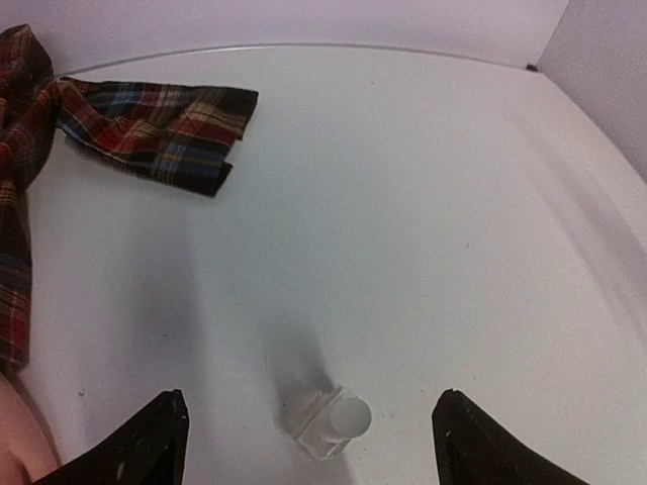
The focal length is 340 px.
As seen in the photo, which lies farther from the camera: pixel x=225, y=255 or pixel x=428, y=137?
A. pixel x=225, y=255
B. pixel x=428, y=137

B. pixel x=428, y=137

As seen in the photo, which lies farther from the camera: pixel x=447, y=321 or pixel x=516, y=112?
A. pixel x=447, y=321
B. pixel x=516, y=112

B. pixel x=516, y=112

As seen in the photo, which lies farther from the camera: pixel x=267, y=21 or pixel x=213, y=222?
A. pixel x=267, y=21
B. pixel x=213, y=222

A. pixel x=267, y=21

